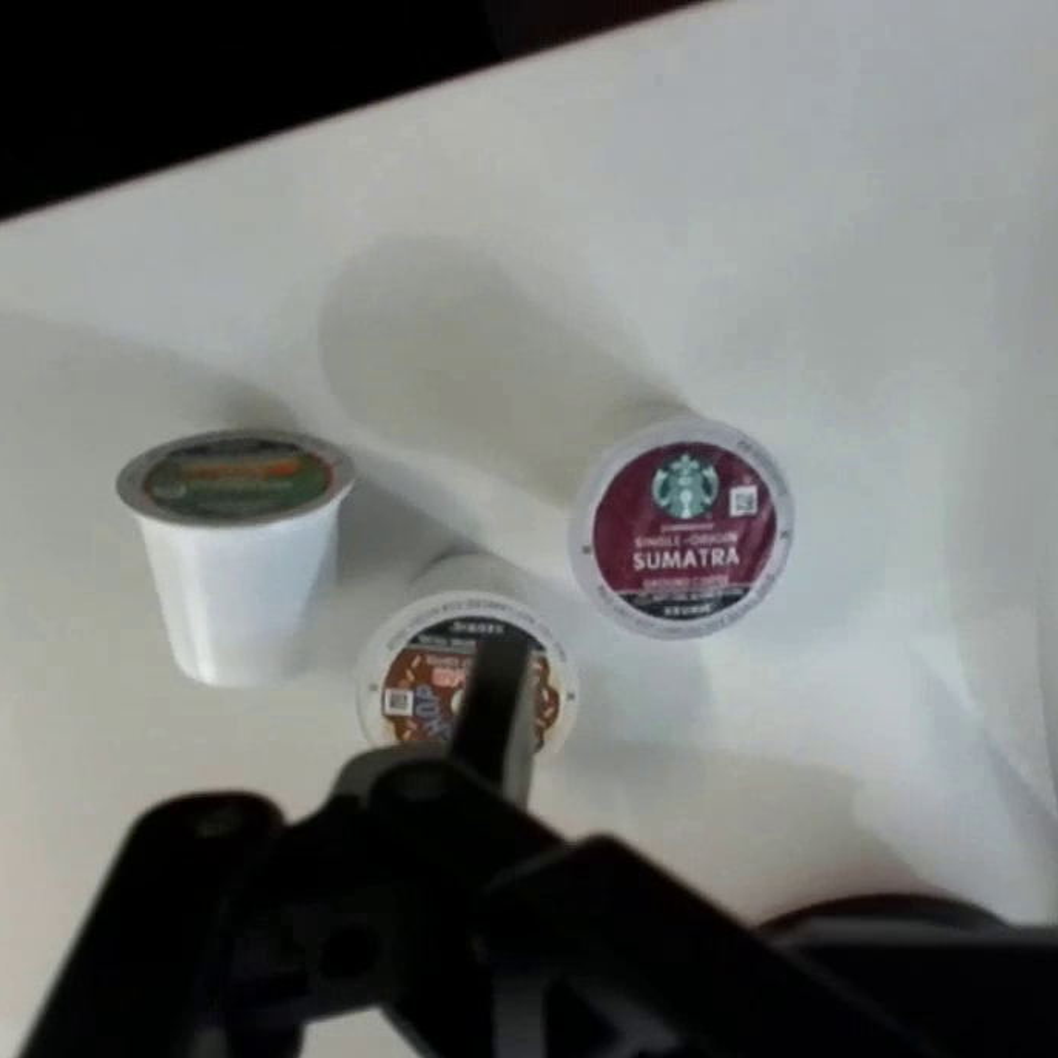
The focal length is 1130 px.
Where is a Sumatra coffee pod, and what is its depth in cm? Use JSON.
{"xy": [685, 498], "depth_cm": 25.3}
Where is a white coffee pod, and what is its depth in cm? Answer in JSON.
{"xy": [233, 495], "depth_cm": 24.8}
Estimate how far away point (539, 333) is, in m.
0.28
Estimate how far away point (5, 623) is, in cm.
29.3
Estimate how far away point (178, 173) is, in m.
0.26
